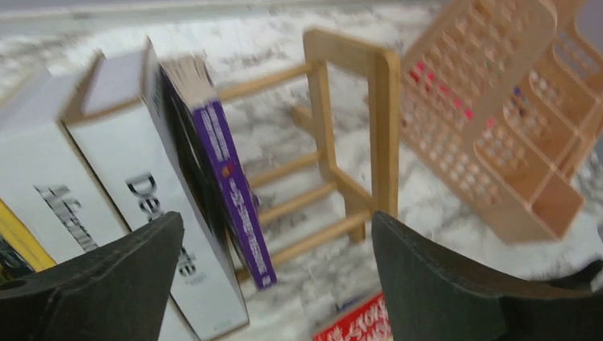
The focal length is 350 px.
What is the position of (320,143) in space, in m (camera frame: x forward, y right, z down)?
(0.454, 0.024, -0.035)

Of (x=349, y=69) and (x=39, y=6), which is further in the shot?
(x=39, y=6)

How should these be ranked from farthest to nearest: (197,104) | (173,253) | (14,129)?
(197,104) → (14,129) → (173,253)

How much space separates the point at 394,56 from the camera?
0.911 feet

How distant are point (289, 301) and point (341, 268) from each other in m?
0.083

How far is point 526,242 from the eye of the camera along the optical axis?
1.665ft

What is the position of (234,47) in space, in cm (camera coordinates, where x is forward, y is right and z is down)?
(52.2, -10.1, -18.5)

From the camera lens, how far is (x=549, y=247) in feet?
1.841

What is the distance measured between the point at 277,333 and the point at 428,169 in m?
0.325

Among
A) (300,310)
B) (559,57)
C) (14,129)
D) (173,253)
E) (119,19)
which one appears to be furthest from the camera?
(559,57)

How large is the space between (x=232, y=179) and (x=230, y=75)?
0.294 m

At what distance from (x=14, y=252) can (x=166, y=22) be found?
407mm

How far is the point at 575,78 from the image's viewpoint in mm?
562

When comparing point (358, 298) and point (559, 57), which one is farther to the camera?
point (559, 57)

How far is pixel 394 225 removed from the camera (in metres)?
0.121

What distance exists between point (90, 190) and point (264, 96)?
35.2 centimetres

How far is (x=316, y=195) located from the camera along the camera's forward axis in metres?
0.446

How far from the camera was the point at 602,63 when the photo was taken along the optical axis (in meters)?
0.576

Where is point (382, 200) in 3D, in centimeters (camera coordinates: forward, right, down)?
(36.7, 8.4, 3.1)

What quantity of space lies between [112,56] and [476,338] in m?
0.301

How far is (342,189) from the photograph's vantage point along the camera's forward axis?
44.2cm

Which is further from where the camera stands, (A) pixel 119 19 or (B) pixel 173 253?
(A) pixel 119 19

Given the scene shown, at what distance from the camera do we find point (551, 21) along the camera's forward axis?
299mm
